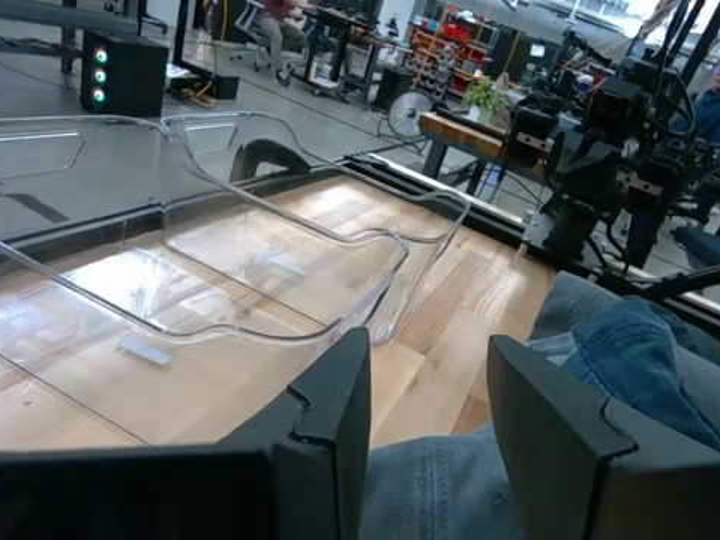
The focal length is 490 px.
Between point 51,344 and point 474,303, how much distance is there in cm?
38.5

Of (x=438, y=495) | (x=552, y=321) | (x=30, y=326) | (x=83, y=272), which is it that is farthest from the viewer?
(x=552, y=321)

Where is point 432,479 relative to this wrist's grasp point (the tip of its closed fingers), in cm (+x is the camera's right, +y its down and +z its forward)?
(1.3, 7.3, 10.6)

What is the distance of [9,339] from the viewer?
313mm

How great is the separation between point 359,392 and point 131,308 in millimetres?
339

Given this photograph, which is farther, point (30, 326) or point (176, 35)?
point (176, 35)

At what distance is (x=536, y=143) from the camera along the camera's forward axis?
559mm

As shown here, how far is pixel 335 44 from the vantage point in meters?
4.27

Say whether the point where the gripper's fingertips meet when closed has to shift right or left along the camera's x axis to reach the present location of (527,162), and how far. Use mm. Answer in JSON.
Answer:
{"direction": "right", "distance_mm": 181}

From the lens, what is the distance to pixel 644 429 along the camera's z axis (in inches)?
2.44

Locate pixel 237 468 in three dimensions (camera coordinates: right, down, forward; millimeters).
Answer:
(-9, 14, 35)

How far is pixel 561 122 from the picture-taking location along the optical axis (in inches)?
21.87

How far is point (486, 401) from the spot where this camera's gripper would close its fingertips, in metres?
0.30

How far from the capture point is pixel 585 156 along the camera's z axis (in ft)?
1.61

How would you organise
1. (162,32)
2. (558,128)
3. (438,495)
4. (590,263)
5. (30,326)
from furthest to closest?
(162,32) → (590,263) → (558,128) → (30,326) → (438,495)

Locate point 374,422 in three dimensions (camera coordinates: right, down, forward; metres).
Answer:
(0.010, 0.104, 0.333)

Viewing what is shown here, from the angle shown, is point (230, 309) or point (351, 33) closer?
point (230, 309)

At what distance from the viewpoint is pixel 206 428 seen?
294 millimetres

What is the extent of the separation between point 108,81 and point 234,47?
4.864 feet

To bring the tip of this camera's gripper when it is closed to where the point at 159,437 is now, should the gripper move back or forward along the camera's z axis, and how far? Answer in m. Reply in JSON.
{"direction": "forward", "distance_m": 0.172}

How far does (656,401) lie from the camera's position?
0.898 feet

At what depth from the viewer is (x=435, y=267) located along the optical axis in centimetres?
58.6

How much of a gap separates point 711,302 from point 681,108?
0.33 metres

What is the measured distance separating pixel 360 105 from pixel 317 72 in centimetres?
50.8

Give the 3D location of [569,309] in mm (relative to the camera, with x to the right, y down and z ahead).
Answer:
(196, 37, 438)

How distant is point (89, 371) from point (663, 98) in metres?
0.62
